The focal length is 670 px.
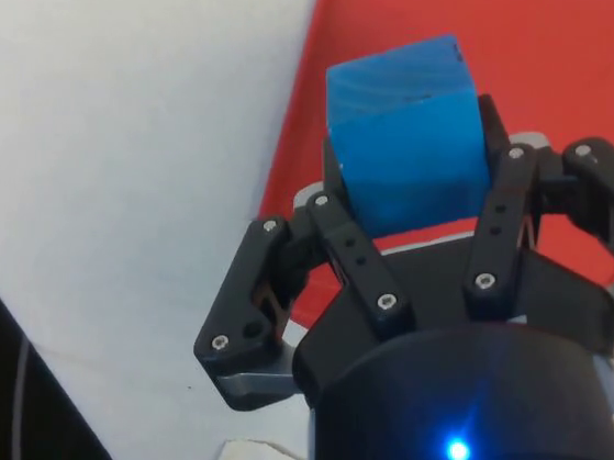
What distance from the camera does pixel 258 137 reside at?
1.354 feet

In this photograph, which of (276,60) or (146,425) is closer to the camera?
(276,60)

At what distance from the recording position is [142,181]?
1.465 feet

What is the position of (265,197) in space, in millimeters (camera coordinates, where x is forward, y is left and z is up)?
(423, 26, 21)

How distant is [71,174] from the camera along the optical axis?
44.8 centimetres

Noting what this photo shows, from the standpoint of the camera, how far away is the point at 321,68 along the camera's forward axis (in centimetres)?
37.4

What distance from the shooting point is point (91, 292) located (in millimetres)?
527

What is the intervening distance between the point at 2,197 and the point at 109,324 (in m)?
0.139

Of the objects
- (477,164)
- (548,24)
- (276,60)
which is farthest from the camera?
(276,60)

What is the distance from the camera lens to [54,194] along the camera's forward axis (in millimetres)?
463

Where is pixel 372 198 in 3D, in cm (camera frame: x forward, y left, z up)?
(20.0, -2.0, 1.0)

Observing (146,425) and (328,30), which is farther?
(146,425)

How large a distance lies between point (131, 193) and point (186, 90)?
9.5 centimetres

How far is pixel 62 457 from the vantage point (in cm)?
104.2

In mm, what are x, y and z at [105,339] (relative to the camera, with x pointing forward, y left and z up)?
(566, 169, -92)

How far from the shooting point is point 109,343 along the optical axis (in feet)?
1.868

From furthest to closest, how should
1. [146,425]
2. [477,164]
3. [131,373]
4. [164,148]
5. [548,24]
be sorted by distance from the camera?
[146,425] > [131,373] > [164,148] > [548,24] > [477,164]

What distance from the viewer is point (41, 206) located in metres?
0.471

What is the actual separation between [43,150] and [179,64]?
0.392ft

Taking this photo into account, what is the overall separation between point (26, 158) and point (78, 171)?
3.3 centimetres

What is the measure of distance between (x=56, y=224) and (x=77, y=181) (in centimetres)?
4.7

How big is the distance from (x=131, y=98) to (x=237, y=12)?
89 millimetres
